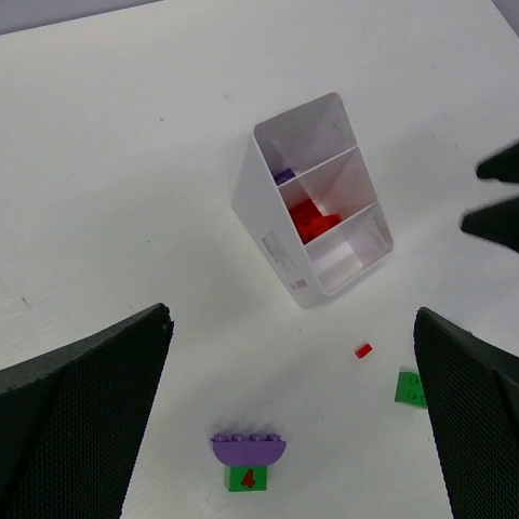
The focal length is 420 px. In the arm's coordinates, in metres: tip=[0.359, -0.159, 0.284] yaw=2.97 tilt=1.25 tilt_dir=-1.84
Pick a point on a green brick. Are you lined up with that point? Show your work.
Green brick: at (237, 478)
Spot straight below the gripper: (214, 377)
Offset right in the picture ~ 0.024 m
Offset up in the picture ~ -0.083 m
Picture right, in the arm's axes = (cos(yaw), sin(yaw)) = (cos(2.97), sin(2.97)) = (-0.985, 0.171)
Picture up, in the arm's axes = (-sin(yaw), cos(yaw)) = (-0.171, -0.985)
Move = offset right * picture right + offset up * picture up = 0.024 * (-0.985, 0.171) + (-0.083) * (-0.171, -0.985) = (-0.009, 0.086) m
Target = tip + move = (0.359, -0.159) + (-0.009, 0.086) = (0.350, -0.073) m
Distance to move = sqrt((-0.009)**2 + 0.086**2) = 0.086 m
Lined up (within 0.02 m)? 0.086 >= 0.02, so no
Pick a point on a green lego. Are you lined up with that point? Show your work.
Green lego: at (410, 391)
Spot straight below the gripper: (214, 377)
Offset right in the picture ~ 0.196 m
Offset up in the picture ~ -0.008 m
Picture right, in the arm's axes = (cos(yaw), sin(yaw)) = (cos(2.97), sin(2.97)) = (-0.985, 0.171)
Picture up, in the arm's axes = (-sin(yaw), cos(yaw)) = (-0.171, -0.985)
Move = offset right * picture right + offset up * picture up = 0.196 * (-0.985, 0.171) + (-0.008) * (-0.171, -0.985) = (-0.192, 0.041) m
Target = tip + move = (0.359, -0.159) + (-0.192, 0.041) = (0.167, -0.118) m
Distance to move = sqrt((-0.192)**2 + 0.041**2) = 0.196 m
Lined up (within 0.02 m)? 0.196 >= 0.02, so no
